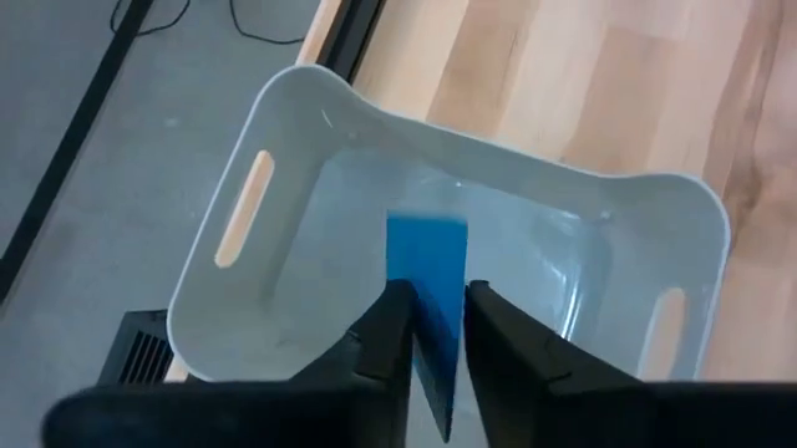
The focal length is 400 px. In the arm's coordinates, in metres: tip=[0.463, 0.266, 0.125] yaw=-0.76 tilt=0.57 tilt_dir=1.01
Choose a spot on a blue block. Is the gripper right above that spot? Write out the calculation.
Blue block: pixel (427, 255)
Going straight down, the gripper lands at: (439, 298)
Offset right in the picture: about -0.003 m
Offset up in the picture: about 0.010 m
Picture right, in the arm's axes = (cos(yaw), sin(yaw)) = (cos(-0.76), sin(-0.76)) = (0.725, -0.689)
Picture up, in the arm's axes = (-sin(yaw), cos(yaw)) = (0.689, 0.725)
Move = offset right * picture right + offset up * picture up = -0.003 * (0.725, -0.689) + 0.010 * (0.689, 0.725) = (0.005, 0.009) m
Target = tip + move = (0.463, 0.266) + (0.005, 0.009) = (0.468, 0.275) m
Distance to move = sqrt(0.005^2 + 0.009^2) = 0.010 m
Lined up (within 0.02 m)? 0.010 < 0.02, so yes
